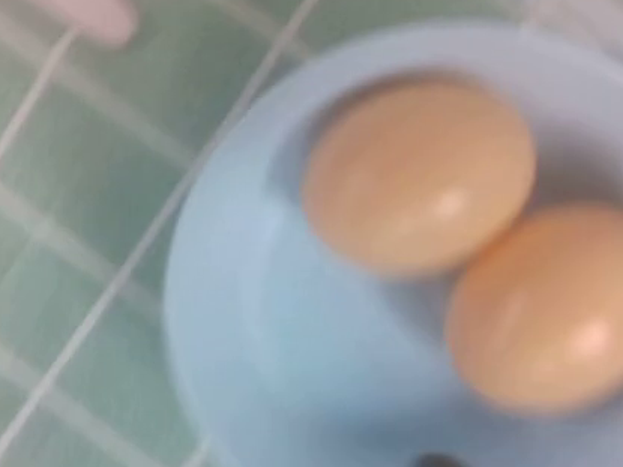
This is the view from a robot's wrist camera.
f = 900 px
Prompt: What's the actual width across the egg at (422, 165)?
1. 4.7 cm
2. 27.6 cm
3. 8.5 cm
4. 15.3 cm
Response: 1. 4.7 cm

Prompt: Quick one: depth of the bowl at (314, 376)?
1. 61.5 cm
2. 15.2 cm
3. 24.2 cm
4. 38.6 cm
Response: 3. 24.2 cm

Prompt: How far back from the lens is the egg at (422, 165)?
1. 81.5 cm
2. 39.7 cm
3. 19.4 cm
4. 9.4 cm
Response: 3. 19.4 cm

